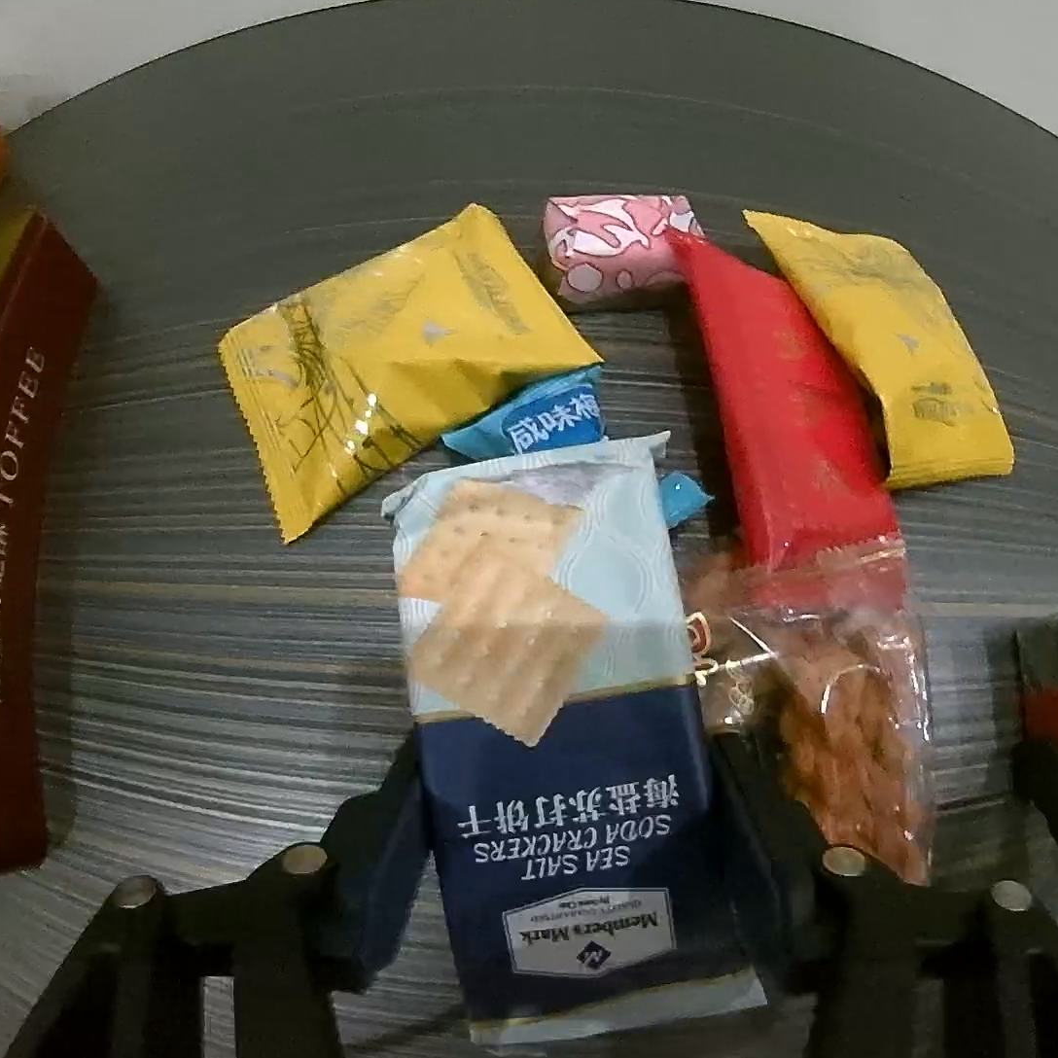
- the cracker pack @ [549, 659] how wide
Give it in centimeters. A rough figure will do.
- about 5cm
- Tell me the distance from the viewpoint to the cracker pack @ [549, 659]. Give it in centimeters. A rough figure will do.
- about 10cm
